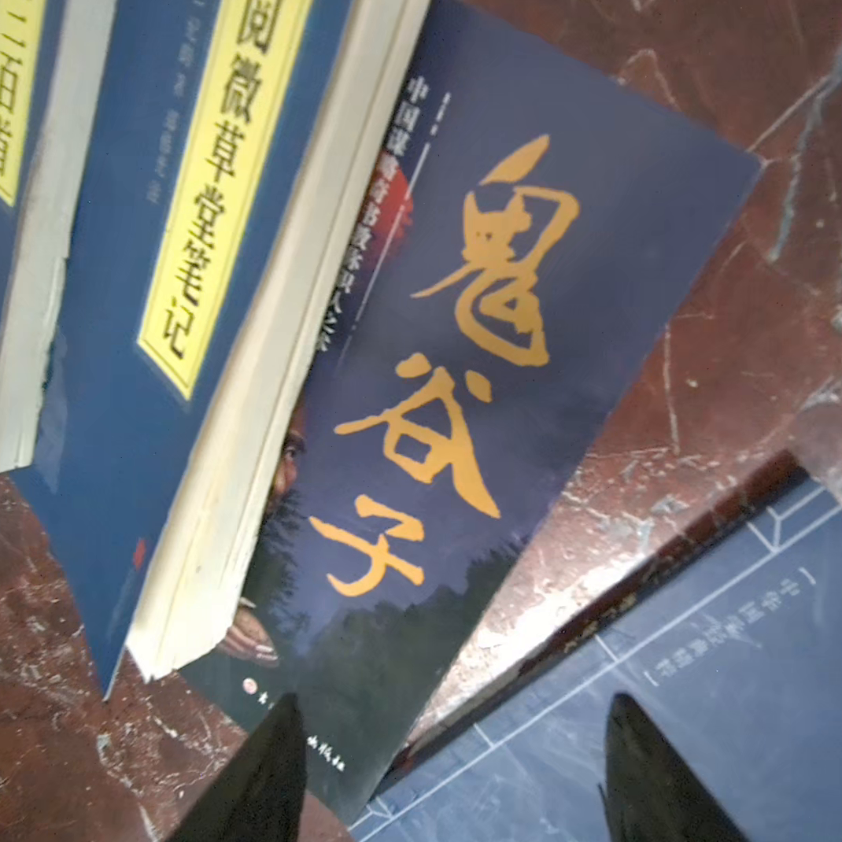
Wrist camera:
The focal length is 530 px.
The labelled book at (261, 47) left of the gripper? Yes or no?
Yes

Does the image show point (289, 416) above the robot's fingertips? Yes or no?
Yes.

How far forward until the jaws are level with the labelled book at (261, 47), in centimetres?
Looks like 7.1 cm.

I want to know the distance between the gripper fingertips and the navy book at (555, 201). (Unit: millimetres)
roughly 103 mm

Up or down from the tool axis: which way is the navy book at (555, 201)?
The gripper should go up.

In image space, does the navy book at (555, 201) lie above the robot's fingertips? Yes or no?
Yes.

